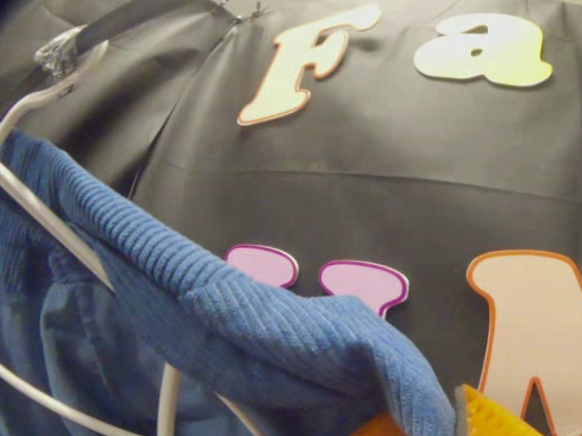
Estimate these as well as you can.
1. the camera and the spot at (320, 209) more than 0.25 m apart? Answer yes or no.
yes
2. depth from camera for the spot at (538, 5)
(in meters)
0.486 m
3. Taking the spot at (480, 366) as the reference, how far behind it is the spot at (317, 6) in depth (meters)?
0.513 m
